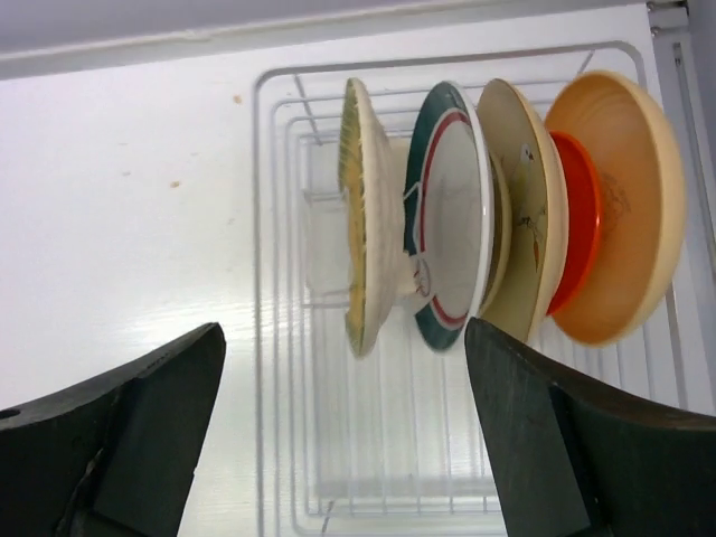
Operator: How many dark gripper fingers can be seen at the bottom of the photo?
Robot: There are two dark gripper fingers.
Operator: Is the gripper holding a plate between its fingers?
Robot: No, it isn't holding anything.
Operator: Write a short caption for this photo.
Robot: A robot gripper reaches toward colorful plates and bowls standing in a white wire dish rack.
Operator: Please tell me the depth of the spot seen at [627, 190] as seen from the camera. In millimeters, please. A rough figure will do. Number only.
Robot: 271
